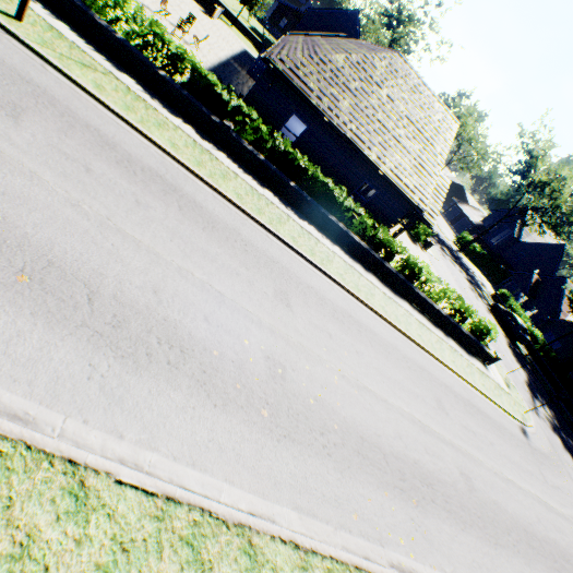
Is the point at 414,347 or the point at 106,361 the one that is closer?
the point at 106,361

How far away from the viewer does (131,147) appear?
384 inches

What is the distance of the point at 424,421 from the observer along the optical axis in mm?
11960

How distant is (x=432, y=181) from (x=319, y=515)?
57.6 ft

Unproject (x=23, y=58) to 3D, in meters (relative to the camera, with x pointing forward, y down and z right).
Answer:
(8.80, -6.04, -6.95)

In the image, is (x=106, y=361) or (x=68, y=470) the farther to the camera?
(x=106, y=361)

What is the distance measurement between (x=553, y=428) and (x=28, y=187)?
100ft

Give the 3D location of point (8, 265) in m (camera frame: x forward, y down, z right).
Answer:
(5.51, -0.34, -4.42)

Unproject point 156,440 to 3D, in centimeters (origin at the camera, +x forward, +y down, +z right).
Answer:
(559, 237, -202)

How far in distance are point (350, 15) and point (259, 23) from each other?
22383mm

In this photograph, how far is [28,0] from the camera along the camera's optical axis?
9.15m

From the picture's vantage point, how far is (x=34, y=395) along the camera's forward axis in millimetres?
4798

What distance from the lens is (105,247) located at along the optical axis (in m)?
7.04

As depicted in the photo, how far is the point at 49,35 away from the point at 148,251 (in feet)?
27.3

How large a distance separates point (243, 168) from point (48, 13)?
8027mm

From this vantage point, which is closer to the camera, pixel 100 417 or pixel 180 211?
pixel 100 417

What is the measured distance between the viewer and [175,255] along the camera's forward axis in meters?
8.33

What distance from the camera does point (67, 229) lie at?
21.8 feet

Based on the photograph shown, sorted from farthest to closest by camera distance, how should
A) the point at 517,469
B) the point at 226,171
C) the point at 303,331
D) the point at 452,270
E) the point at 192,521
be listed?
1. the point at 452,270
2. the point at 517,469
3. the point at 226,171
4. the point at 303,331
5. the point at 192,521

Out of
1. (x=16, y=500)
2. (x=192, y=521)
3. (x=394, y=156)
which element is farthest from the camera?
(x=394, y=156)

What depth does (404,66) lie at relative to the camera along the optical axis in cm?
1854

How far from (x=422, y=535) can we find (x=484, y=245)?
206ft

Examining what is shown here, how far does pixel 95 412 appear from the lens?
5210 mm
